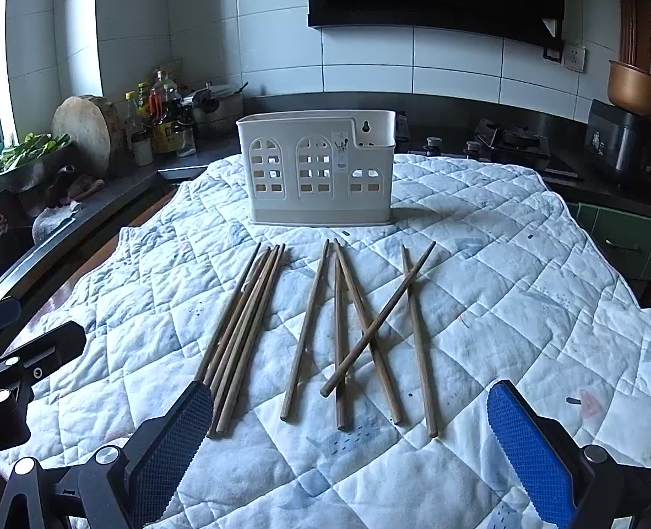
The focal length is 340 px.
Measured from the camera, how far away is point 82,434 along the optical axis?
0.643ft

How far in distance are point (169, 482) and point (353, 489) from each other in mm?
137

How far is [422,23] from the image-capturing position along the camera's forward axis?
2.957 feet

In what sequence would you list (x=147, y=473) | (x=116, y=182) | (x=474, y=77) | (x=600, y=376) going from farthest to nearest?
1. (x=474, y=77)
2. (x=116, y=182)
3. (x=600, y=376)
4. (x=147, y=473)

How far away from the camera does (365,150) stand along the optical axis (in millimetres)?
387

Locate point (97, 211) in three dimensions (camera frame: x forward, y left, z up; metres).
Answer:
(0.670, 0.543, 0.134)

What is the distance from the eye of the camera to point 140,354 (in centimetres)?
27.1

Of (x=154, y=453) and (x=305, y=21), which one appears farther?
(x=305, y=21)

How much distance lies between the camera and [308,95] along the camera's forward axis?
116.6 cm

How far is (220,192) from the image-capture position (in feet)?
1.916

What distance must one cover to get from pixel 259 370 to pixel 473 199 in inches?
16.89

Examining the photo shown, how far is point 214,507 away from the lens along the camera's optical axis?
0.159 metres

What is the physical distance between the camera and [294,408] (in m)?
0.220

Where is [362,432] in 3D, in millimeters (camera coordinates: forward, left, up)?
(202, -23, -109)

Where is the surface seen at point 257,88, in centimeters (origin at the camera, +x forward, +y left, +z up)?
(120.6, 27.7, 69.9)

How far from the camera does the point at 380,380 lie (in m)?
0.239

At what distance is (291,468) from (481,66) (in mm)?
1301

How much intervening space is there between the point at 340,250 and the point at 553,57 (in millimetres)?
1220

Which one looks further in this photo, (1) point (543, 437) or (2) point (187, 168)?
(2) point (187, 168)

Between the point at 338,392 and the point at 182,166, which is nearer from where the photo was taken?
the point at 338,392

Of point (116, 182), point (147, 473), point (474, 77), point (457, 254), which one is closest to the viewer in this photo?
point (147, 473)

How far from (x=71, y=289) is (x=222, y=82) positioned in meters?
1.134

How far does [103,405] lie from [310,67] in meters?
1.248
